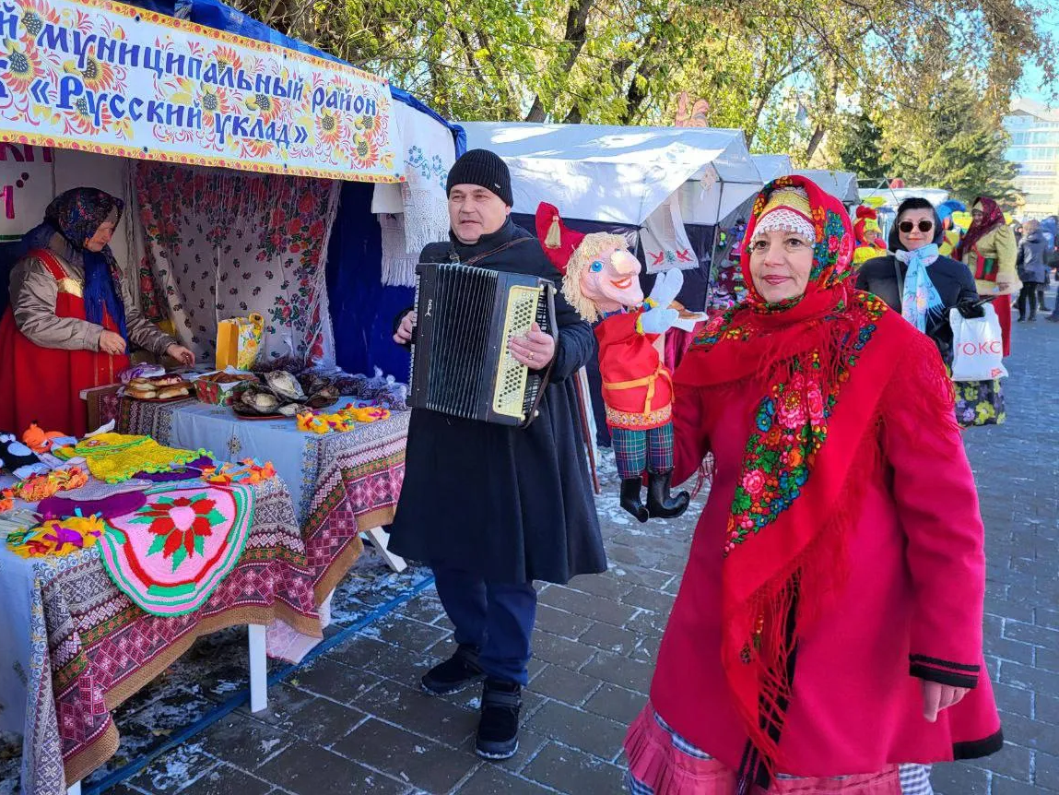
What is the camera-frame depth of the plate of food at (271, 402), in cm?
395.7
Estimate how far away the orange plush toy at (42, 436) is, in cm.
319.9
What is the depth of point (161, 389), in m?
4.152
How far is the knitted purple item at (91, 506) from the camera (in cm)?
273.6
